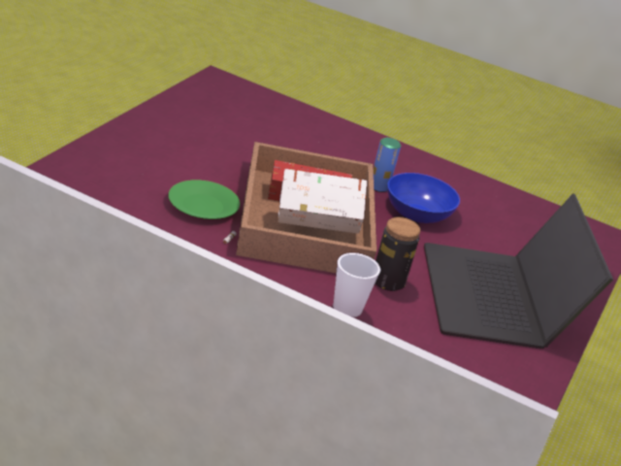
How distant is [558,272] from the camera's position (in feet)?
7.781

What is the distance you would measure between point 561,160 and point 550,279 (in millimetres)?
2684

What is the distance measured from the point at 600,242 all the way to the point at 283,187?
34.35 inches

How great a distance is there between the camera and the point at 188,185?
2.538 m

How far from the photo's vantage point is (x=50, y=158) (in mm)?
2549

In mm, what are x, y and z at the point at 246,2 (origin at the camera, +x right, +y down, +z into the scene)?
(-347, -1260, 5856)

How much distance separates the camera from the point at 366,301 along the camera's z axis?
7.389ft

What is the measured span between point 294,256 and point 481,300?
16.83 inches

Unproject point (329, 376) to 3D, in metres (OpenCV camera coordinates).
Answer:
(0.035, 0.264, 1.972)

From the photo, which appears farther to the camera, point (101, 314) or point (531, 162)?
point (531, 162)

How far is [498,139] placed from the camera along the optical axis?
501.9cm

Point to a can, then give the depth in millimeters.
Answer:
(385,163), 2680 millimeters

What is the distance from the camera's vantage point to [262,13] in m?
5.769

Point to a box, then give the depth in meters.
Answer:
(322, 201), 2.403 meters

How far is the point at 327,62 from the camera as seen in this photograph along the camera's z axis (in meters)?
5.380

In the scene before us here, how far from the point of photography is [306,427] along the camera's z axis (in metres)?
2.051

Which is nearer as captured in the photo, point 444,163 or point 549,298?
point 549,298

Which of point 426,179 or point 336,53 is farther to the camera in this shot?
point 336,53

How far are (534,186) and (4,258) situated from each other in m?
2.946
